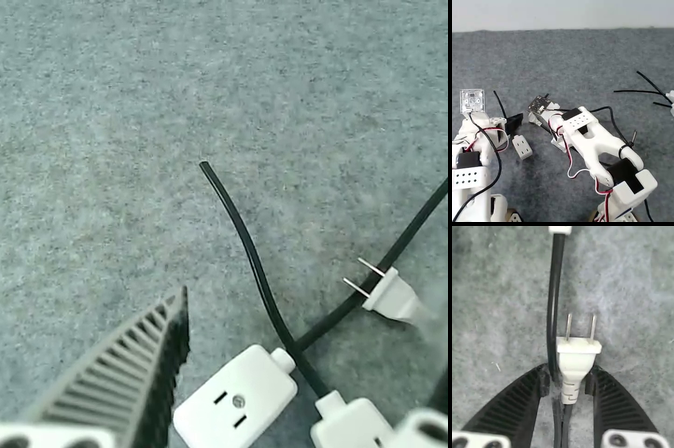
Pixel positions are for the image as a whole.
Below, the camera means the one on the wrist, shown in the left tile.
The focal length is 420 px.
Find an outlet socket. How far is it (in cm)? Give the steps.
Location: (235, 407)
Opposite edges: (215, 374), (264, 430)
Size in the image = √((264 − 215)² + (430 − 374)²) = 74 px
Physical size ≈ 3.0 cm
Depth = focal length × physical size / size in the image = 420 × 3.0 / 74 = 17.0 cm
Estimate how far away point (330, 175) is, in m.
0.250
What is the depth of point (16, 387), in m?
0.202
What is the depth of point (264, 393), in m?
0.180
